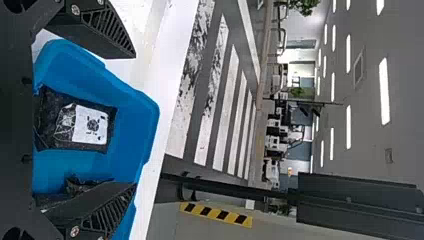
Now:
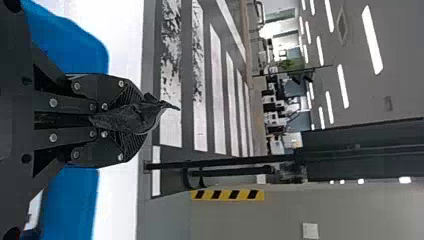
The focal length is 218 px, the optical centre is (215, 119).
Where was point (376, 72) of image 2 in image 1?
[383, 123]
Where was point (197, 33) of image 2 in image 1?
[219, 51]
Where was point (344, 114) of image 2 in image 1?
[345, 154]
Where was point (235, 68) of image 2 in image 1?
[248, 87]
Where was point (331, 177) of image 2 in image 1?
[322, 224]
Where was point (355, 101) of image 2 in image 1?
[357, 144]
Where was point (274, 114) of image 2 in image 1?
[276, 139]
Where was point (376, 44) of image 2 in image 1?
[388, 96]
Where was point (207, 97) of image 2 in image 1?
[216, 113]
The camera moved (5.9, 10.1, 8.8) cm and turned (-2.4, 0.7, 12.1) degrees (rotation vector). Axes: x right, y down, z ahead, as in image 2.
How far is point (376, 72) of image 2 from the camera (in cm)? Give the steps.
Same point in image 1: (383, 123)
Lens distortion: small
With the camera's turn undone = (383, 123) rotated by (2.4, -0.7, -12.1) degrees = (376, 79)
Shift in y = 79 - 72 = 7 px, too small to triangulate
Estimated depth ~ 382.9 cm
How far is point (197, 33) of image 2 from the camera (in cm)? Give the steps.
Same point in image 1: (219, 51)
Lens distortion: small
With the camera's turn undone = (219, 51) rotated by (2.4, -0.7, -12.1) degrees = (201, 42)
Shift in y = 42 - 33 = 9 px, too small to triangulate
Estimated depth ~ 311.0 cm
